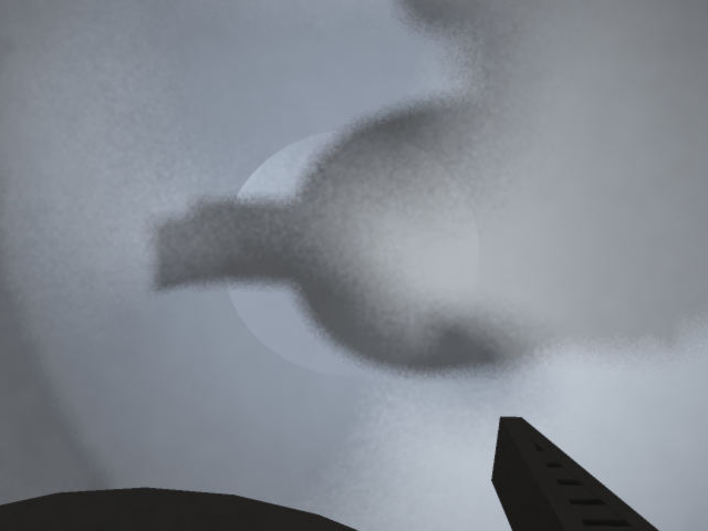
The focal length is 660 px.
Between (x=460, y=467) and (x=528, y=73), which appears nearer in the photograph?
(x=528, y=73)

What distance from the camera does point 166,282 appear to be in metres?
0.188

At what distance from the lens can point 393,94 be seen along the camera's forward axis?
176mm

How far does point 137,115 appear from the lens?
15.9cm

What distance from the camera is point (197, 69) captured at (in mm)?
159

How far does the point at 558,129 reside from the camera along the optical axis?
16.9cm

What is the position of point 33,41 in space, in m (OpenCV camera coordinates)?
(-0.061, -0.043, 0.121)

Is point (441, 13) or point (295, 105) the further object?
point (295, 105)

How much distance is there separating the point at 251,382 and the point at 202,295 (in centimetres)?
3.1

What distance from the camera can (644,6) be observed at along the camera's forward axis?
0.129 meters

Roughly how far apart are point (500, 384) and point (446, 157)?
0.069m

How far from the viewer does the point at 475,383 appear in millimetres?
201

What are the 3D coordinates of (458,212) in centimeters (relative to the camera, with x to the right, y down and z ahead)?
(3.0, -1.5, 19.0)

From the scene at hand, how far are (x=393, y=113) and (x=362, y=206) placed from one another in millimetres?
27

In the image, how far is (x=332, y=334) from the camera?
20.0 centimetres

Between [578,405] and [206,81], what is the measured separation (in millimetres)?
131

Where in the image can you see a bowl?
(336, 251)
